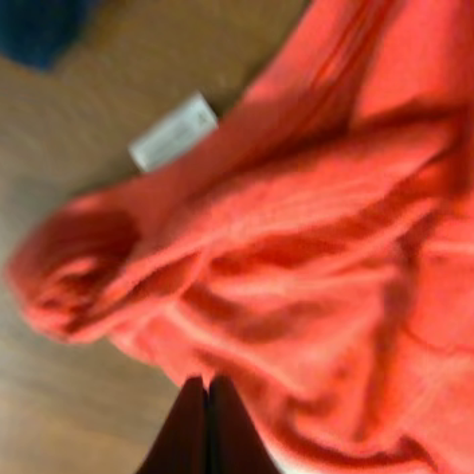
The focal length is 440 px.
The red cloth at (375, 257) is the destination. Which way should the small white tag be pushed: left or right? Right.
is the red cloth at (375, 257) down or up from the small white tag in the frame Down.
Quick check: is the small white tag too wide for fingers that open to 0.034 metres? No.
